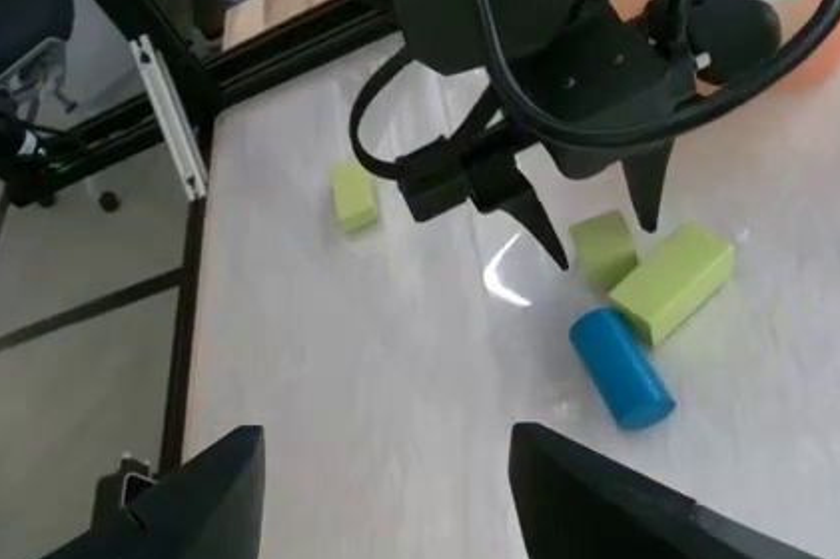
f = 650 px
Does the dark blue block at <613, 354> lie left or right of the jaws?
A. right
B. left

A

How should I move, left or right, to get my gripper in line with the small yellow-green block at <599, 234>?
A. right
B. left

A

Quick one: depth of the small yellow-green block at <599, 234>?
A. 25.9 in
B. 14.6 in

B

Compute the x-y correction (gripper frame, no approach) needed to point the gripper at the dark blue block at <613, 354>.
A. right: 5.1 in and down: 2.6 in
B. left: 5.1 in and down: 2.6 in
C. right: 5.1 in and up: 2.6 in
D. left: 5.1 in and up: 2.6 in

A

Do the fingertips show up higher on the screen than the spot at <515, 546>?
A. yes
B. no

A

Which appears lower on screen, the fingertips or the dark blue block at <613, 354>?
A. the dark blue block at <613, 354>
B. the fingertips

B

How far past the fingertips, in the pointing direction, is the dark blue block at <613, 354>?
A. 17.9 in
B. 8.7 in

B

